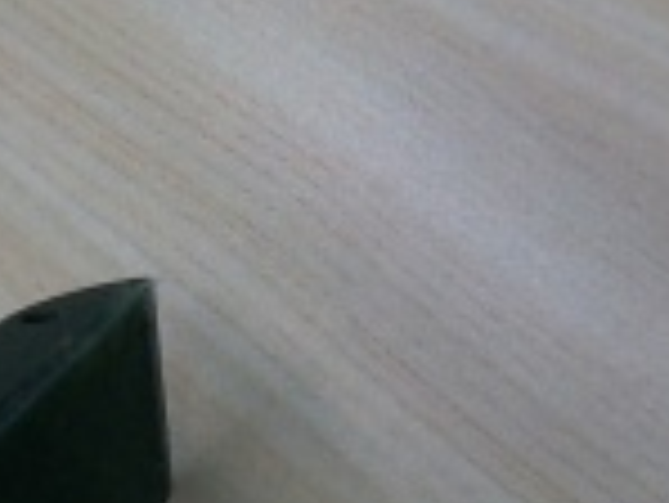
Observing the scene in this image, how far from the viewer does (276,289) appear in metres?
0.11

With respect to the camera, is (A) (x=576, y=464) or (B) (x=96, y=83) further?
(B) (x=96, y=83)

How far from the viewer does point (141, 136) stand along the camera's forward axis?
12.7cm

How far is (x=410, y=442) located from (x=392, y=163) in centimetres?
3.5

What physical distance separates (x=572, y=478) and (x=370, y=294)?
1.20 inches

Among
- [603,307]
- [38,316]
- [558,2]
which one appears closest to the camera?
[38,316]

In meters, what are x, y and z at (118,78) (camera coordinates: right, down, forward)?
(-0.027, -0.022, 0.132)

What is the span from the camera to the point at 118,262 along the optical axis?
0.391ft

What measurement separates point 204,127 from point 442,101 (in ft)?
0.10

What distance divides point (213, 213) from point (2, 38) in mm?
41

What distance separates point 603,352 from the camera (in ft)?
0.34

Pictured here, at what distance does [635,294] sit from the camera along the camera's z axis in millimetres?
106

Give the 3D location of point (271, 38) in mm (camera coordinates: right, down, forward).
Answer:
(-8, -28, 131)

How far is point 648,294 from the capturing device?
106mm

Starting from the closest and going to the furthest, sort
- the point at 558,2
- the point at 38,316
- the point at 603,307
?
1. the point at 38,316
2. the point at 603,307
3. the point at 558,2

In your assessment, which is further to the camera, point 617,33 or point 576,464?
point 617,33

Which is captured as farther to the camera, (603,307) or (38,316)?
(603,307)

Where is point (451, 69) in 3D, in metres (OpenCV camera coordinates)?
(0.015, -0.023, 0.124)

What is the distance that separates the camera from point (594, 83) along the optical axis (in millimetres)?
119

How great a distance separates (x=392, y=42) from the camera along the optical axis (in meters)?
0.13

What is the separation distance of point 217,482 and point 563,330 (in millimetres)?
40

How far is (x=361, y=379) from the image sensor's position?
0.352 feet
